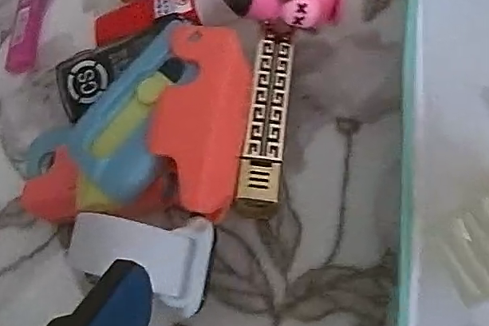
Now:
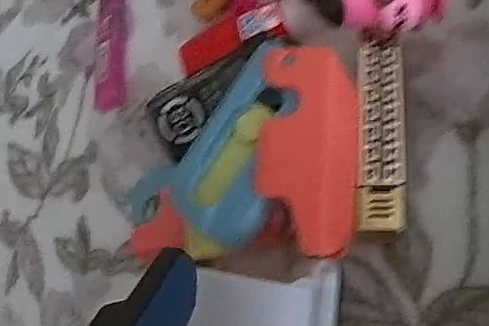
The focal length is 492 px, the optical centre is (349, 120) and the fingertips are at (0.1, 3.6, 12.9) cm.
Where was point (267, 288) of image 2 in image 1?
[145, 230]
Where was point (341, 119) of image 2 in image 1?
[234, 94]
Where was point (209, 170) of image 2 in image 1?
[107, 125]
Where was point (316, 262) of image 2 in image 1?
[194, 218]
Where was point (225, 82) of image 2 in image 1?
[133, 51]
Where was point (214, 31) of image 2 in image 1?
[129, 9]
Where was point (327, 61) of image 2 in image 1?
[229, 41]
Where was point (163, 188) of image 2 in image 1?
[59, 145]
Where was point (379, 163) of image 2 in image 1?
[262, 140]
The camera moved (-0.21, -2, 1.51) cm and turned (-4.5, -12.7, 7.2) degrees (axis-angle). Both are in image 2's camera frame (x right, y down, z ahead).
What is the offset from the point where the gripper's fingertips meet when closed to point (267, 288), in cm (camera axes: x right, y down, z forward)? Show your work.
Same point in image 1: (145, 230)
Lens distortion: noticeable, but triangulation still works here
Without the rotation = (145, 230) rotated by (4.5, 12.7, -7.2) degrees = (277, 201)
Shift in y = 201 - 288 = -87 px
Pixels from centre = 201 - 120 = 81 px
Depth = (focal length · move down - pixels from centre · move ahead) / shift = (492 · (-2) - 81 · 1.51) / (-87) = (-984 - 122.31) / (-87) = -1106.31 / (-87) = 12.7 cm
Right of the camera ≈ -2.3 cm
Down from the camera ≈ 4.6 cm
Offset = (right, down, depth) - fingertips = (-2.3, 4.6, 12.7) - (0.1, 3.6, 12.9) = (-2.4, 1.0, -0.2) cm
Would the fingertips close on that exact spot? maybe
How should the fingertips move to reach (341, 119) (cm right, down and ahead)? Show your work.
Same point in image 1: (234, 94)
Lens distortion: small
Without the rotation = (234, 94) rotated by (4.5, 12.7, -7.2) degrees = (340, 64)
Shift in y = 64 - 119 = -55 px
Pixels from centre = 64 - 120 = -56 px
Depth = (focal length · move down - pixels from centre · move ahead) / shift = (492 · (-2) - (-56) · 1.51) / (-55) = (-984 - (-84.56)) / (-55) = -899.44 / (-55) = 16.4 cm
Right of the camera = (x - centre x) · depth / focal length = (341 - 349) · 16.4 / 492 = -0.3 cm
Down from the camera = (y - centre y) · depth / focal length = (119 - 120) · 16.4 / 492 = 0.0 cm
Offset = (right, down, depth) - fingertips = (-0.3, 0.0, 16.4) - (0.1, 3.6, 12.9) = (-0.4, -3.6, 3.5) cm
Would the fingertips close on that exact spot? no
